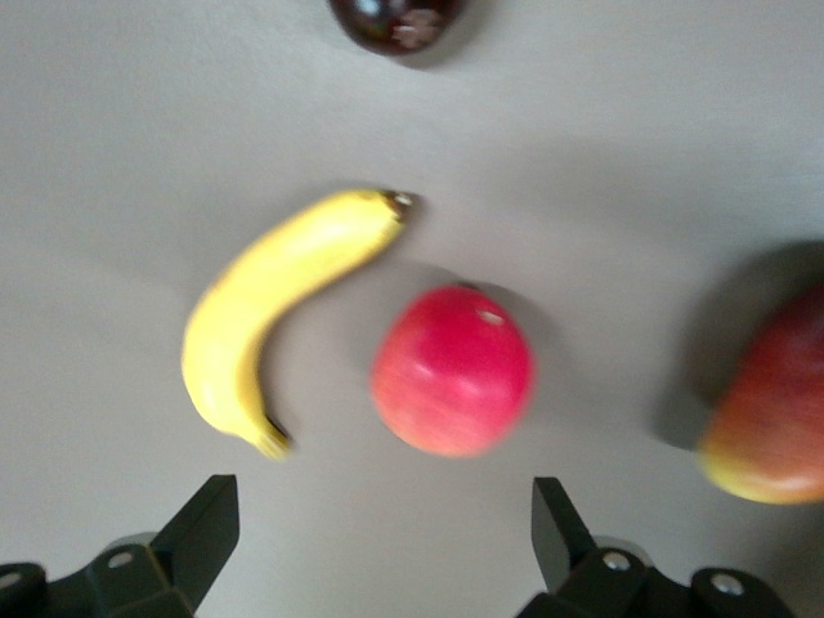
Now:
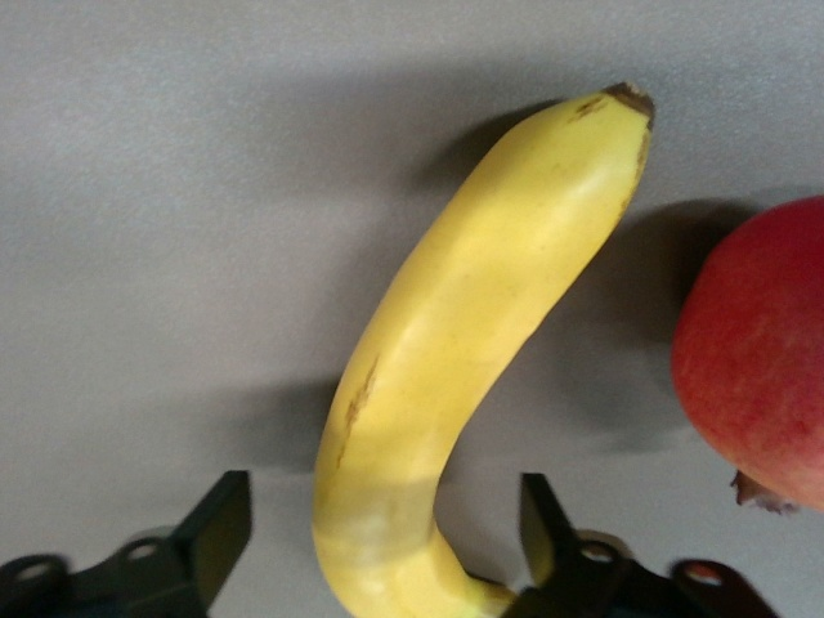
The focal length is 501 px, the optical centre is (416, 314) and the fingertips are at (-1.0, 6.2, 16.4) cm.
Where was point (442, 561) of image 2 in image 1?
[245, 391]
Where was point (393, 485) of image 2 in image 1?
[225, 332]
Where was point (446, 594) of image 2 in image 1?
[240, 409]
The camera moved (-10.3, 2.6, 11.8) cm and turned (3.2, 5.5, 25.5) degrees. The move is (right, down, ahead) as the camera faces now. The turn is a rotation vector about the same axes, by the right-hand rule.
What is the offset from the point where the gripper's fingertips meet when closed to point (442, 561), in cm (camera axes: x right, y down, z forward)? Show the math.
In image 1: (245, 391)
Lens distortion: small
With the camera's turn undone = (245, 391) rotated by (-3.2, -5.5, -25.5) degrees = (247, 503)
Shift in x = 247 - 442 = -195 px
Pixels from centre = 247 - 416 = -169 px
Depth = (focal length * move right - pixels from centre * move ahead) / shift = (501 * (-10.3) - (-169) * 11.8) / (-195) = (-5160.3 - (-1994.2)) / (-195) = -3166.1 / (-195) = 16.2 cm
Right of the camera = (x - centre x) * depth / focal length = (442 - 416) * 16.2 / 501 = 0.8 cm
Down from the camera = (y - centre y) * depth / focal length = (561 - 314) * 16.2 / 501 = 8.0 cm
Offset = (right, down, depth) - fingertips = (0.8, 8.0, 16.2) - (-1.0, 6.2, 16.4) = (1.8, 1.8, -0.2) cm
Between the fingers? no
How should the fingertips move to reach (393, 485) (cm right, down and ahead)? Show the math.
In image 1: (225, 332)
Lens distortion: small
With the camera's turn undone = (225, 332) rotated by (-3.2, -5.5, -25.5) degrees = (202, 456)
Shift in x = 202 - 393 = -191 px
Pixels from centre = 202 - 416 = -214 px
Depth = (focal length * move right - pixels from centre * move ahead) / shift = (501 * (-10.3) - (-214) * 11.8) / (-191) = (-5160.3 - (-2525.2)) / (-191) = -2635.1 / (-191) = 13.8 cm
Right of the camera = (x - centre x) * depth / focal length = (393 - 416) * 13.8 / 501 = -0.6 cm
Down from the camera = (y - centre y) * depth / focal length = (485 - 314) * 13.8 / 501 = 4.7 cm
Offset = (right, down, depth) - fingertips = (-0.6, 4.7, 13.8) - (-1.0, 6.2, 16.4) = (0.4, -1.5, -2.6) cm
Between the fingers? maybe
